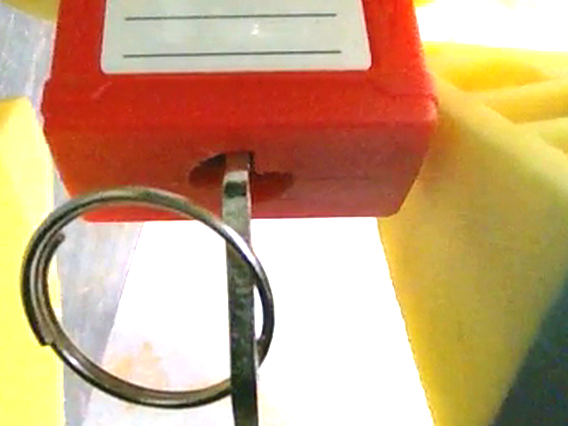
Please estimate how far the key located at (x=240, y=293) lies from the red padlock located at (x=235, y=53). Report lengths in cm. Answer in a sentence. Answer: In the real scene, the key located at (x=240, y=293) and the red padlock located at (x=235, y=53) are separated by 2.3 centimetres, point to point.
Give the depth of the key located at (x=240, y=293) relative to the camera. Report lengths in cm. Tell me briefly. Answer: The key located at (x=240, y=293) sits 6.5 centimetres from the camera.
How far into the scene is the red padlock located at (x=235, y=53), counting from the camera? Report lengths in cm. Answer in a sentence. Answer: The camera is separated from the red padlock located at (x=235, y=53) by 6.6 centimetres.
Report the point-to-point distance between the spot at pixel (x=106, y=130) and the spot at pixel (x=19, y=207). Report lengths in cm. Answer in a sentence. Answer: The real-world distance between the spot at pixel (x=106, y=130) and the spot at pixel (x=19, y=207) is approximately 2.7 centimetres.
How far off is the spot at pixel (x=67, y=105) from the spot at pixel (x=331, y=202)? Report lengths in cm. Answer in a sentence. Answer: The real-world distance between the spot at pixel (x=331, y=202) and the spot at pixel (x=67, y=105) is approximately 3.1 centimetres.
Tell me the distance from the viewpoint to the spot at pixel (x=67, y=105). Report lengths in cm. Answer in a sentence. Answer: Along the camera's viewing axis, the spot at pixel (x=67, y=105) is 6.2 centimetres out.
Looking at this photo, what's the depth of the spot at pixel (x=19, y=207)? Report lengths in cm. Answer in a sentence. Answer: As far as I can tell, the spot at pixel (x=19, y=207) is 8.2 centimetres from the camera.
